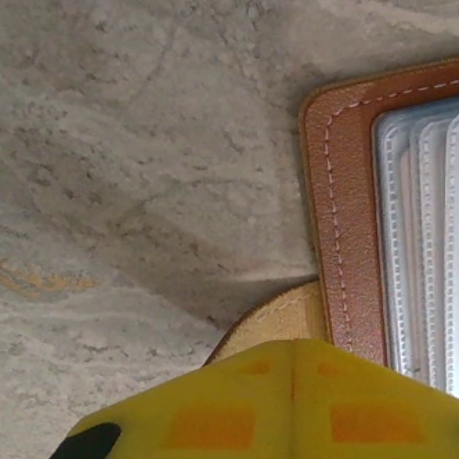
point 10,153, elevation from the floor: 0.0 inches
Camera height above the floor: 3.4 inches
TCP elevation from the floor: 0.8 inches
